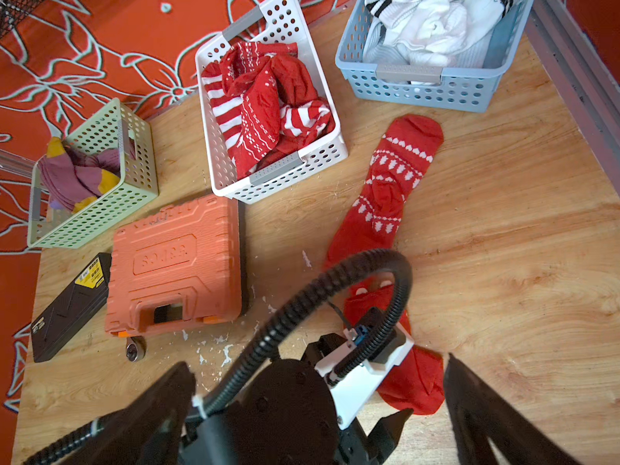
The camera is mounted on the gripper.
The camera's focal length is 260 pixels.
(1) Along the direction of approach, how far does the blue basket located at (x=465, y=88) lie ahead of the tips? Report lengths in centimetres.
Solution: 29.8 cm from the fingertips.
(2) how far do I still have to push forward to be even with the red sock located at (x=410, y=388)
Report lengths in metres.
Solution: 0.134 m in the pointing direction.
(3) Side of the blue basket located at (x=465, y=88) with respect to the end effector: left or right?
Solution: I'm going with right.
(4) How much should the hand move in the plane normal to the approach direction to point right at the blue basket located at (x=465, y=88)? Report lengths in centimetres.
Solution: It's 17.8 cm right and 8.7 cm up.
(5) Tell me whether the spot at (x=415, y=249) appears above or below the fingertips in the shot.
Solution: The spot at (x=415, y=249) appears above the fingertips in the shot.
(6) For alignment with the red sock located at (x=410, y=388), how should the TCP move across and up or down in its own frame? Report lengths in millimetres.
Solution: You'd move 107 mm right and 209 mm down.
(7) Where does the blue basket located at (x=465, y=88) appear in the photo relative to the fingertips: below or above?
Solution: The blue basket located at (x=465, y=88) appears above the fingertips in the photo.
